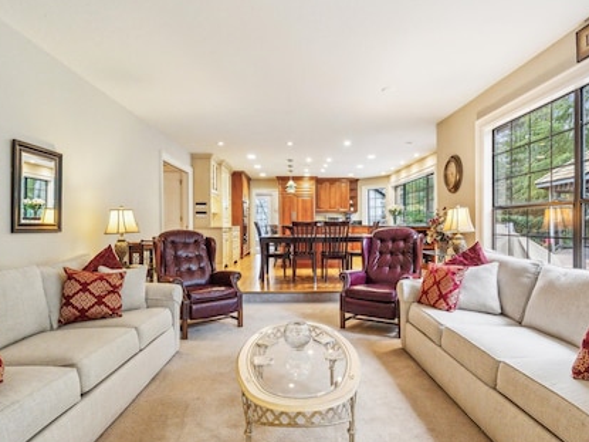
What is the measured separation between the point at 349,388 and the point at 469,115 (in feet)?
14.4

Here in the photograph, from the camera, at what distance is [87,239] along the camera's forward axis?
3.92 m

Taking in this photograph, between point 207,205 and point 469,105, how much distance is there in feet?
17.2

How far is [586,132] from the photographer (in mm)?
3129

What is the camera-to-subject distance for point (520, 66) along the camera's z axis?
369cm

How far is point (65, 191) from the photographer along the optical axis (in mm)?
3587

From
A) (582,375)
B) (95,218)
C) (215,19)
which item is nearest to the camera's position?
(582,375)

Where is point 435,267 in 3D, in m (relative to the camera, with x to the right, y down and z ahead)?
(1.22, 0.42, 3.04)

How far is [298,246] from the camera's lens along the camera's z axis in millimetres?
6517

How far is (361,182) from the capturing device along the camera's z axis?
459 inches

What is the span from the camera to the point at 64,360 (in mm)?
1817

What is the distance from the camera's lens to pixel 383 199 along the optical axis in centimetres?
1139

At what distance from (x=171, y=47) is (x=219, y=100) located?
1.31 metres

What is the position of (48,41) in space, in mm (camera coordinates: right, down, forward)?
(-2103, -1517, 3138)

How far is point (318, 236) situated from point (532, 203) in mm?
3072

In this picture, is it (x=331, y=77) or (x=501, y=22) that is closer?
(x=501, y=22)

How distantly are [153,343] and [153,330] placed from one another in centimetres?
10

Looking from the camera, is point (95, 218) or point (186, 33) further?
point (95, 218)

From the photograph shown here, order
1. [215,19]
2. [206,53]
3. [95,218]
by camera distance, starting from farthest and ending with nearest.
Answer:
[95,218]
[206,53]
[215,19]

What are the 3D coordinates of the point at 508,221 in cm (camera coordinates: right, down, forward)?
(256, 2, 421)

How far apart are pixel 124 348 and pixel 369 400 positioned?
64.1 inches

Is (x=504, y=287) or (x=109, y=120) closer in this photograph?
(x=504, y=287)

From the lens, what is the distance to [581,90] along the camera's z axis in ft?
10.4
